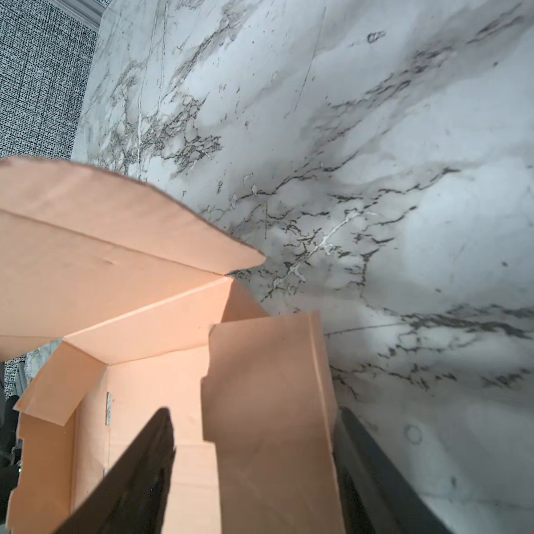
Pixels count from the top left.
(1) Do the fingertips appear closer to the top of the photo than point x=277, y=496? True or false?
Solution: true
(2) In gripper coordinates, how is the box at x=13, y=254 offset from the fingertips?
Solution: 7.2 centimetres left; 5.0 centimetres up; 1.6 centimetres forward
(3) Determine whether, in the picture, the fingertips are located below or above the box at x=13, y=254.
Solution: below
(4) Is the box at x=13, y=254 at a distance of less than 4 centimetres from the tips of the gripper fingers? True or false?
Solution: false
